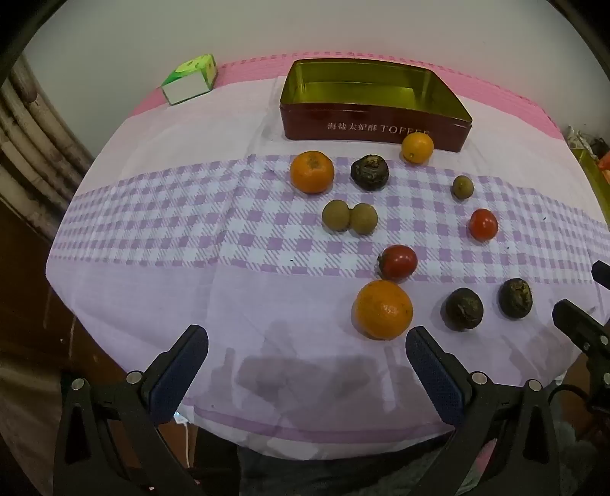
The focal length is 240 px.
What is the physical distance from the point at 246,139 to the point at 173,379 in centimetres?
28.1

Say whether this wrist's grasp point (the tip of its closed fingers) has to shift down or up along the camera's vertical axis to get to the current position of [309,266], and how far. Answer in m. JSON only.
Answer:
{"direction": "up", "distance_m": 0.029}

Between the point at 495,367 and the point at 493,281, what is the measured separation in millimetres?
81

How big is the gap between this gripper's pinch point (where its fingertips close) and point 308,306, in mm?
47

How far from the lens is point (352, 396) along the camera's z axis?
0.480ft

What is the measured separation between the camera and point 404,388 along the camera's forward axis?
145 mm

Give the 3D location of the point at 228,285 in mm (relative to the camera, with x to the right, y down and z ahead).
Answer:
(-64, 21, 184)

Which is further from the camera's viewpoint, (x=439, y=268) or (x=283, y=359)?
(x=439, y=268)

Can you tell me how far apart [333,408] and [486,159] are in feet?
1.122

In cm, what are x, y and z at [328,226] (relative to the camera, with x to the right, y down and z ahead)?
(1.8, -2.8, 19.8)

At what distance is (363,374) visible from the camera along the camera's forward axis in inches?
6.01

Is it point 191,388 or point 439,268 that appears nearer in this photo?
point 191,388

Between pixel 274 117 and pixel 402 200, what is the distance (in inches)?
8.25

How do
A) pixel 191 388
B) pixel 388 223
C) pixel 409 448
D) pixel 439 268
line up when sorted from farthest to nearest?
1. pixel 388 223
2. pixel 439 268
3. pixel 191 388
4. pixel 409 448

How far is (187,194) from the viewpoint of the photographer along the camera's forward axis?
0.240 metres

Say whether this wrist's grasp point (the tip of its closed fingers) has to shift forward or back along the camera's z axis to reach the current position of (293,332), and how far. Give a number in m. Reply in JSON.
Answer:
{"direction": "forward", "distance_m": 0.039}

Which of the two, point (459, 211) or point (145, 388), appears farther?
point (459, 211)

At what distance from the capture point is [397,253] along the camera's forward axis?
166 mm

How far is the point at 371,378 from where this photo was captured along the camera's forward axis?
15.1cm

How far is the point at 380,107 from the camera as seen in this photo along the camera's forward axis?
0.657ft

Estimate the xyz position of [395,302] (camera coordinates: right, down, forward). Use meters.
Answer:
(0.056, 0.028, 0.140)

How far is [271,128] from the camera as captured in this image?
27.2 centimetres

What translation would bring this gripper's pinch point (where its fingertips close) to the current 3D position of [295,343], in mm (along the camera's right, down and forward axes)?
(-8, 27, 35)

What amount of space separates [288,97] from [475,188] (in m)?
0.251

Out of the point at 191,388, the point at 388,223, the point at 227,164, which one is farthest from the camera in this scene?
the point at 227,164

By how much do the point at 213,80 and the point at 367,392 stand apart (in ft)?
1.912

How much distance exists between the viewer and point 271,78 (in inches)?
13.68
